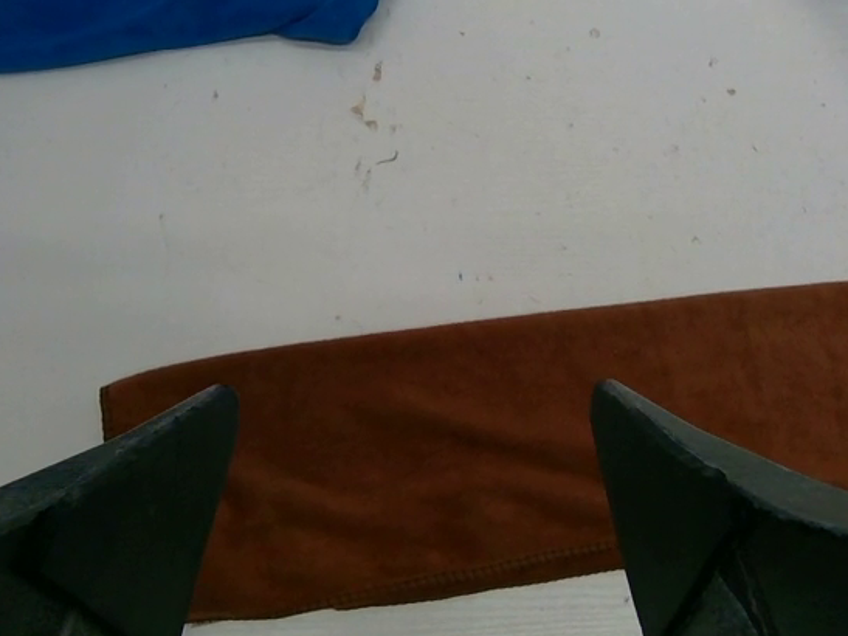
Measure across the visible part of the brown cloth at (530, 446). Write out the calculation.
Physical size ≈ 14.3 cm
Opposite edges: (514, 318), (547, 578)
Size in the image = sqrt((547 - 514)^2 + (578 - 318)^2) = 262 px
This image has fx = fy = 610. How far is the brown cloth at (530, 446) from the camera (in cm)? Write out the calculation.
Depth = focal length * physical size / size in the image = 610 * 14.3 / 262 = 33.3 cm
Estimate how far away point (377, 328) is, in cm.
35.5
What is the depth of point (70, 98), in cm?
38.0
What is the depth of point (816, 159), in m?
0.425
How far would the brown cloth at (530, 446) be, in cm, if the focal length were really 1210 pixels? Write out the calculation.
Depth = focal length * physical size / size in the image = 1210 * 14.3 / 262 = 66.0 cm
